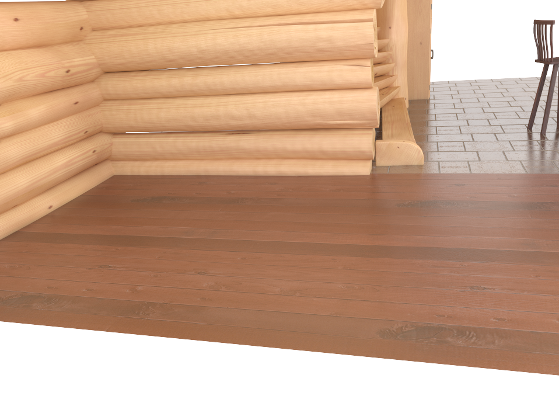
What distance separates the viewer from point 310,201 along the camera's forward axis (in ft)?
15.9

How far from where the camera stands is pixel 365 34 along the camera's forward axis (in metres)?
4.91

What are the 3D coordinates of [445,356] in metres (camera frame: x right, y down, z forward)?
(0.85, 0.74, 2.65)

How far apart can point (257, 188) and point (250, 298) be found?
2141 millimetres

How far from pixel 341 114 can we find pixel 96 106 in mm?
2844

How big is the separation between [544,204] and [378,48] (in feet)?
14.7

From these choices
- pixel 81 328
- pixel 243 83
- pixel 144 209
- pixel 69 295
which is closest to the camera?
pixel 81 328

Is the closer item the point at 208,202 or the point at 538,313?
the point at 538,313

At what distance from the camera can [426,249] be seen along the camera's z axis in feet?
12.3

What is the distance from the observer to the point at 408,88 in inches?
356

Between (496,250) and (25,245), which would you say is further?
(25,245)

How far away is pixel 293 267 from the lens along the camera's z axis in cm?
367

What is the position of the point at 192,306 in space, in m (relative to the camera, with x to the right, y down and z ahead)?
(-0.55, 0.62, 3.29)

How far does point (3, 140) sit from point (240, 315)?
118 inches

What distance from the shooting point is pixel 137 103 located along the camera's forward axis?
589cm

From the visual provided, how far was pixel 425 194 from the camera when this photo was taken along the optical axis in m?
4.78

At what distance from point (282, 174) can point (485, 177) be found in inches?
81.4

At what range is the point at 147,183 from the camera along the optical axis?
581 centimetres

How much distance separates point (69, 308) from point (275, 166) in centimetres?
287

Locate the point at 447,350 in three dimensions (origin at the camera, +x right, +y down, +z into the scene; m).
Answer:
(0.87, 0.73, 2.69)

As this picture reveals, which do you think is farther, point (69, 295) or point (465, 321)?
point (69, 295)

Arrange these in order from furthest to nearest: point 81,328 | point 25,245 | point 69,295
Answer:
point 25,245, point 69,295, point 81,328

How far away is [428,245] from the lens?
12.5 ft
